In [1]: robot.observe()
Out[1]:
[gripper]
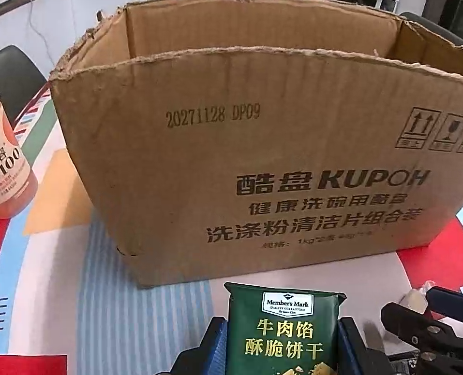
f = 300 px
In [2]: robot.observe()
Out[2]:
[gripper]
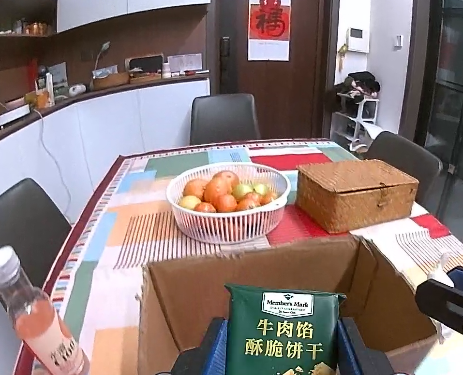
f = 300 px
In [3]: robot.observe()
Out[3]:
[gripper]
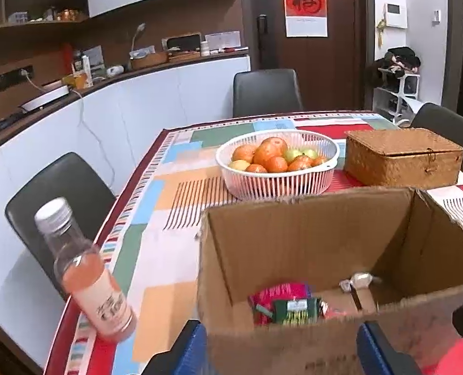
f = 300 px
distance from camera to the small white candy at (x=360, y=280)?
approximately 33 centimetres

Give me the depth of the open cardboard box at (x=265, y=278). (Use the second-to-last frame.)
approximately 30 centimetres

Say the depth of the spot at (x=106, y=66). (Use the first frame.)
approximately 8 centimetres

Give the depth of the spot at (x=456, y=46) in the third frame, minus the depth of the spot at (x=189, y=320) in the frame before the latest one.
103 centimetres

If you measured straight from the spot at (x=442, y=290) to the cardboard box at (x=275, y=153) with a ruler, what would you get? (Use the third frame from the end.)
approximately 15 centimetres

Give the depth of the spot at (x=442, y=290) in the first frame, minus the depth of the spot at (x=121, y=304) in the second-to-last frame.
-27 centimetres

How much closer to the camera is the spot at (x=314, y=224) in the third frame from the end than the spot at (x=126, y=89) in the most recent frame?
171 centimetres

